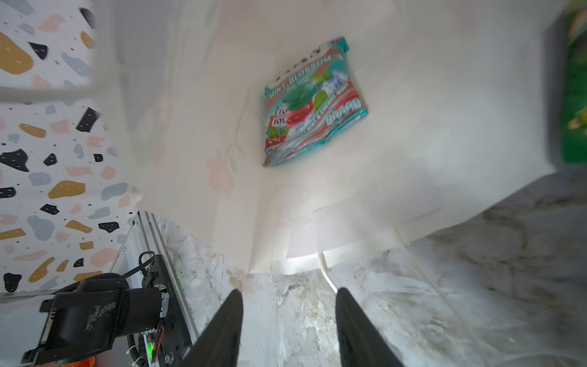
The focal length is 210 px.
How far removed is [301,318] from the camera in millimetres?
218

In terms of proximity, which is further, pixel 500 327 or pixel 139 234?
pixel 139 234

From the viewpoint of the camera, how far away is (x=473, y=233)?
0.514ft

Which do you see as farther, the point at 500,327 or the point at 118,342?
the point at 118,342

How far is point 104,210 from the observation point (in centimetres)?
53.1

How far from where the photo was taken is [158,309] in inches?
13.57

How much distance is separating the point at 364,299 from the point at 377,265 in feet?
0.102

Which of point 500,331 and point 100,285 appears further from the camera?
point 100,285

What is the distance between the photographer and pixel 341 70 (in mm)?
242

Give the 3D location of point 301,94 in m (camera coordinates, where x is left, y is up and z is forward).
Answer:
(-0.016, 0.106, 0.266)

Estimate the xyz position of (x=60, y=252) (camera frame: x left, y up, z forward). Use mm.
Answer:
(564, -160, 505)

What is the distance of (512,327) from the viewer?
13.4 cm

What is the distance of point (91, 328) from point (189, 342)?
0.409 feet

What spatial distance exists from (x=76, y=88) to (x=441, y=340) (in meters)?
0.679

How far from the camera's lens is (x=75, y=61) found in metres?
0.407

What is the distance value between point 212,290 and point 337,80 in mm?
325

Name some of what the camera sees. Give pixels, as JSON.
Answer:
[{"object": "white cord handle", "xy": [324, 273]}]

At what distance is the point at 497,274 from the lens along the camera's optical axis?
0.143 m
